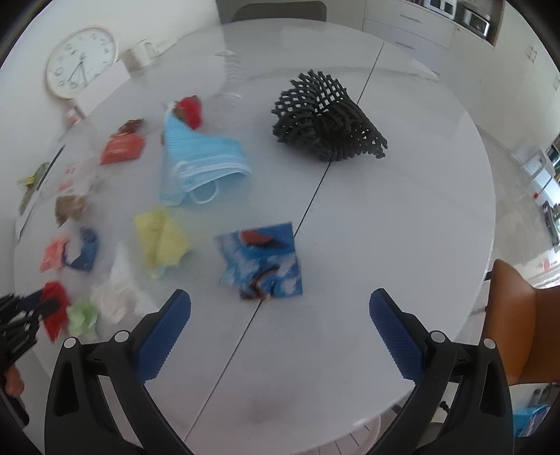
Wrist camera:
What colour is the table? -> White or pale grey
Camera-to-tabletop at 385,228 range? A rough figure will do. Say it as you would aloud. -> eighteen centimetres
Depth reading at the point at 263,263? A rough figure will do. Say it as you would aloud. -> fourteen centimetres
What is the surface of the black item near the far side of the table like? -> It has a bumpy, spiky-looking texture in rows.
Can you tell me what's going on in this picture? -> Dark gripper fingers reach over a white table scattered with crumpled, colourful items, with a chair off to the right and a round clock at the upper left.
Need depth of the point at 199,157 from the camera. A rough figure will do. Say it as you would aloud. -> sixteen centimetres
